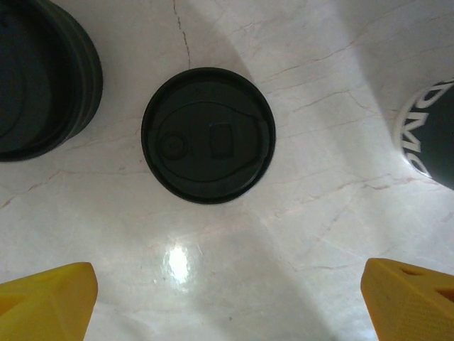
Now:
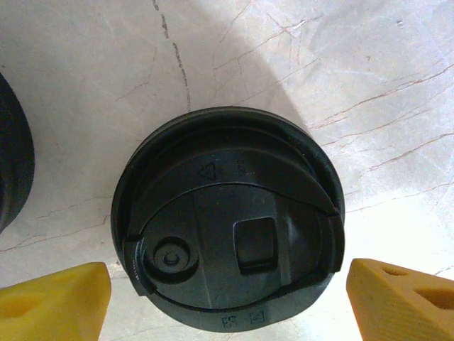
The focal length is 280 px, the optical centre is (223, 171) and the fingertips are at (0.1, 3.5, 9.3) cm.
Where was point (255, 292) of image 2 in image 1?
[220, 171]
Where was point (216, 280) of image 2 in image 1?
[198, 160]
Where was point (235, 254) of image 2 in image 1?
[209, 144]
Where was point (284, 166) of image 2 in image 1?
[235, 94]
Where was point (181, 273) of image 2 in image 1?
[178, 155]
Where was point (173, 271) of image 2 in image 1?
[174, 153]
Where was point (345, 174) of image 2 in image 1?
[278, 112]
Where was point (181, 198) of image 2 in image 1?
[181, 109]
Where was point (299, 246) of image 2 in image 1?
[245, 144]
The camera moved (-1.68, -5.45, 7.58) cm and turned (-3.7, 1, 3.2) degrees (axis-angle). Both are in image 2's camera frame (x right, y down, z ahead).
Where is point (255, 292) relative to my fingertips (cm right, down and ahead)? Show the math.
In image 1: (220, 171)
Lens distortion: small
With the camera's turn undone = (220, 171) rotated by (3.7, -1, -3.2) degrees = (215, 153)
Disparity in y = 153 - 292 = -139 px
Pixels from centre = 153 - 171 = -18 px
Depth = (focal length · move down - pixels from centre · move ahead) / disparity = (280 · (-5.45) - (-18) · 7.58) / (-139) = (-1526 - (-136.44)) / (-139) = -1389.56 / (-139) = 10.0 cm
Right of the camera = (x - centre x) · depth / focal length = (255 - 223) · 10.0 / 280 = 1.1 cm
Down from the camera = (y - centre y) · depth / focal length = (292 - 171) · 10.0 / 280 = 4.3 cm
From the fingertips = (right, down, depth) - fingertips = (1.1, 4.3, 10.0) - (0.1, 3.5, 9.3) = (1.0, 0.8, 0.7) cm
If I closed now, would that point be between the fingertips? maybe
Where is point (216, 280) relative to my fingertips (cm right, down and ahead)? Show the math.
In image 1: (198, 160)
Lens distortion: small
With the camera's turn undone = (198, 160) rotated by (3.7, -1, -3.2) degrees = (192, 143)
Disparity in y = 143 - 280 = -137 px
Pixels from centre = 143 - 171 = -28 px
Depth = (focal length · move down - pixels from centre · move ahead) / disparity = (280 · (-5.45) - (-28) · 7.58) / (-137) = (-1526 - (-212.24)) / (-137) = -1313.76 / (-137) = 9.6 cm
Right of the camera = (x - centre x) · depth / focal length = (216 - 223) · 9.6 / 280 = -0.2 cm
Down from the camera = (y - centre y) · depth / focal length = (280 - 171) · 9.6 / 280 = 3.7 cm
From the fingertips = (right, down, depth) - fingertips = (-0.2, 3.7, 9.6) - (0.1, 3.5, 9.3) = (-0.3, 0.2, 0.3) cm
If I closed now, would that point be between the fingertips? yes
